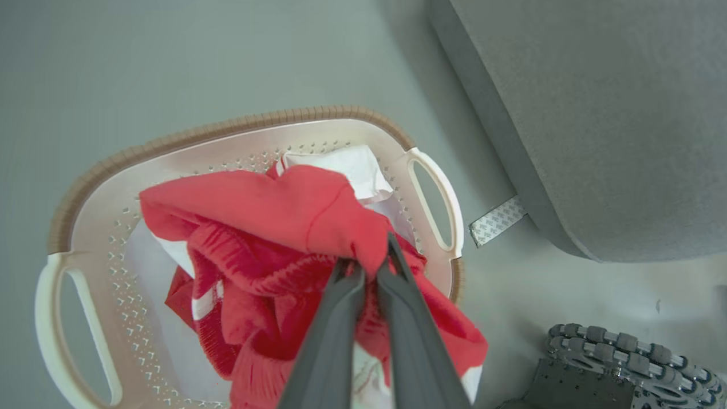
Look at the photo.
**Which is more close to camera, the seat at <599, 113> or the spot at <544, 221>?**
seat at <599, 113>

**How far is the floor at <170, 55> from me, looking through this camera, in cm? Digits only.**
37.0

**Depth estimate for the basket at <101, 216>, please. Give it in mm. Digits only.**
201

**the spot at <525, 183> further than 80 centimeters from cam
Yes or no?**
No

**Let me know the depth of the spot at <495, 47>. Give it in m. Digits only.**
0.370

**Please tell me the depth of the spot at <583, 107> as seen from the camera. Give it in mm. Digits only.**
309

